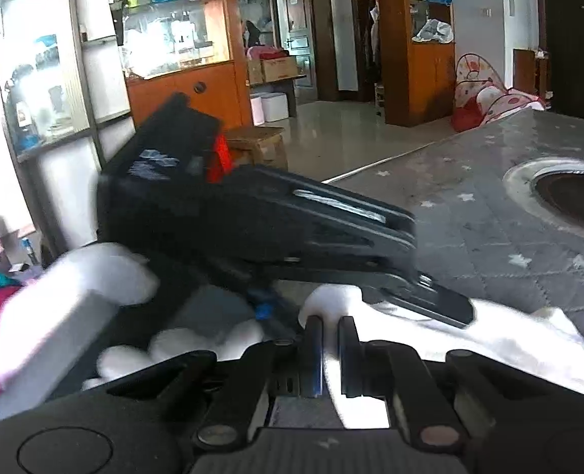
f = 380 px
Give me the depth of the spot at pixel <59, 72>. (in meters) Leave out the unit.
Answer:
1.30
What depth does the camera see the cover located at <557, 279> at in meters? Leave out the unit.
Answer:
0.28
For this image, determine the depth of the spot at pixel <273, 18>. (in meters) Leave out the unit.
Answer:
4.27
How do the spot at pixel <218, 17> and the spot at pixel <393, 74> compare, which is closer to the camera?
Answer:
spot at pixel <218, 17>
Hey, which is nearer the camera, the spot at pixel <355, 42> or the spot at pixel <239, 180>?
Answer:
spot at pixel <239, 180>
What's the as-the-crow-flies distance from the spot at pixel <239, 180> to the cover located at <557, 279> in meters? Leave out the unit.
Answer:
0.30
